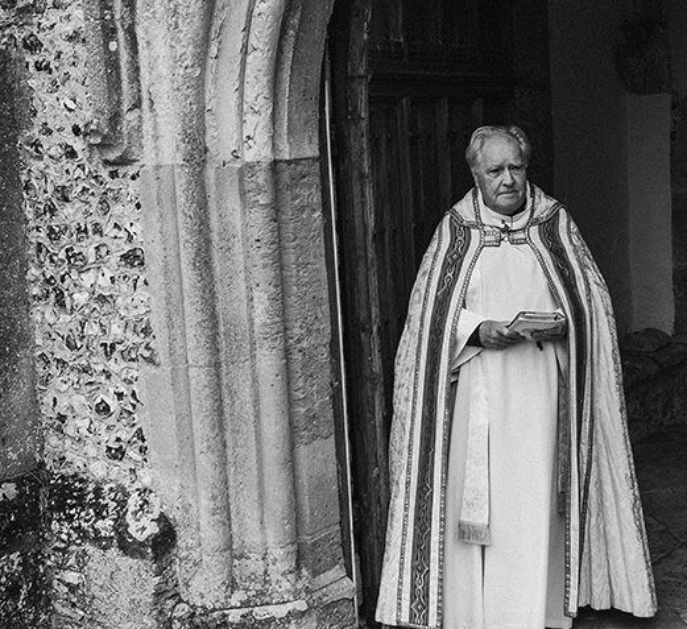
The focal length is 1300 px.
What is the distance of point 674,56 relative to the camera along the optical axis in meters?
7.04

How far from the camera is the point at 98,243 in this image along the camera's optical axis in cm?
416

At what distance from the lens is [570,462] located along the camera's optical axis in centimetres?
417

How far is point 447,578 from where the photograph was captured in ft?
14.0

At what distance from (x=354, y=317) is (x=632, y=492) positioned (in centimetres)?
108

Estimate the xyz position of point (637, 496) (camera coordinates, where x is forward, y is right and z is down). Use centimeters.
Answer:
(432, 97, 60)

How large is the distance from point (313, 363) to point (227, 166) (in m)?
0.68

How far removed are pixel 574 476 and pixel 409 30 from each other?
1583 mm

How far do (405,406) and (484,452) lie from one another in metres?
0.30

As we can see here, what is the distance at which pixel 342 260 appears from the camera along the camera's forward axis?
4.27 metres

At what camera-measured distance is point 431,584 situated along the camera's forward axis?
421cm

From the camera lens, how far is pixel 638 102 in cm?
716

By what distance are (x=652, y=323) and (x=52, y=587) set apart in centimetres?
407

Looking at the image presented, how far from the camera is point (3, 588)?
425cm

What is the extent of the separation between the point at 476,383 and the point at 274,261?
2.50ft

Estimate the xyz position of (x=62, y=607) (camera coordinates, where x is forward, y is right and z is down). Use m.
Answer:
(4.36, -0.94, 0.98)

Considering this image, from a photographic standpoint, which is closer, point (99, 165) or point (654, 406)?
point (99, 165)

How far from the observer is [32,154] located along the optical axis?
4.25 m

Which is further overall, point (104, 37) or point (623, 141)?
point (623, 141)

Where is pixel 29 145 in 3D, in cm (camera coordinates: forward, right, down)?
(425, -103, -55)

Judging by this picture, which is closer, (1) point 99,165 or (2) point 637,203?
(1) point 99,165
